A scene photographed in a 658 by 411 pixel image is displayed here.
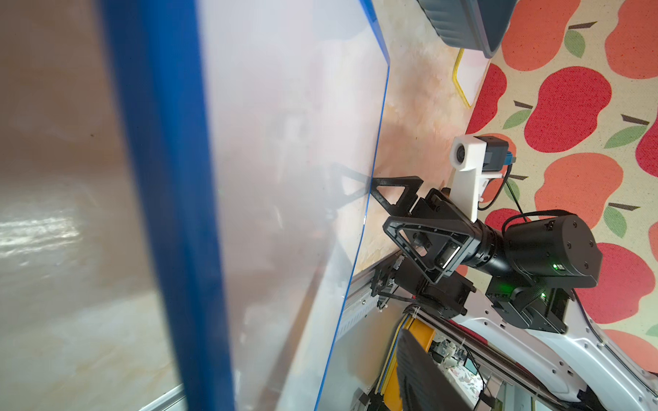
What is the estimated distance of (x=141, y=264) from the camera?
150 millimetres

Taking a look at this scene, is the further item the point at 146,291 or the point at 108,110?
the point at 146,291

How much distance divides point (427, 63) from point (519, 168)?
0.495 m

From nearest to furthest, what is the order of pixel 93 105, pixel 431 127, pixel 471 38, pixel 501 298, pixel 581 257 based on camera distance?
pixel 93 105, pixel 581 257, pixel 471 38, pixel 501 298, pixel 431 127

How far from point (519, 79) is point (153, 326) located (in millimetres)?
855

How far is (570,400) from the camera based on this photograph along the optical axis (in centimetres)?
39.7

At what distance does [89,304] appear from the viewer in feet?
0.451

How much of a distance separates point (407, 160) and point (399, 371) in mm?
348

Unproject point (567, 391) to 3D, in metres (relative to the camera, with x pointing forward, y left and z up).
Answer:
(0.395, -0.384, -0.281)

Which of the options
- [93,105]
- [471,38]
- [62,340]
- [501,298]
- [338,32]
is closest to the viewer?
[93,105]

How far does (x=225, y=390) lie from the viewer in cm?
6.6

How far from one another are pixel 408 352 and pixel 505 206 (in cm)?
75.0

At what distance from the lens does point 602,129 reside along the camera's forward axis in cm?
54.2

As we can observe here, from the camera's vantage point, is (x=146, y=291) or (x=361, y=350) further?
(x=361, y=350)

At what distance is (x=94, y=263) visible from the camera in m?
0.132

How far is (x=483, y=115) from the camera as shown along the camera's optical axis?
68.2 cm

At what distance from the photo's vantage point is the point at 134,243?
14.3cm

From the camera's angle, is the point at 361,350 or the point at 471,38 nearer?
the point at 471,38

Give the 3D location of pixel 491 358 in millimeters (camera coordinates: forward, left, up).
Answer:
(714, -473, -415)

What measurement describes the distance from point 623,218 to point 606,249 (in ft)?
0.234

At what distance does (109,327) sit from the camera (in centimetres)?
15.0

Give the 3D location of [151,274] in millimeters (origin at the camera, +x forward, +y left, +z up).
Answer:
(157, 111, -41)

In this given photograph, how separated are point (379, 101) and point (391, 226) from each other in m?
0.132
